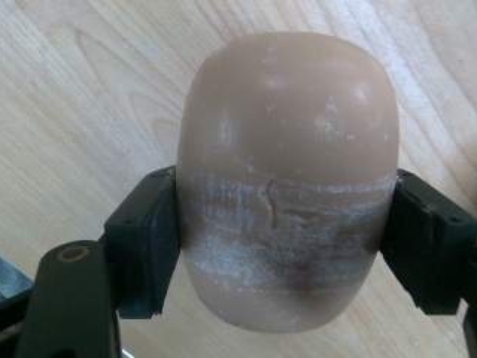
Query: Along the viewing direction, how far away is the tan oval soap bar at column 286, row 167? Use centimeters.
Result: 7.2
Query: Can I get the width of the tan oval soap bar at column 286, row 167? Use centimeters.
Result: 5.6
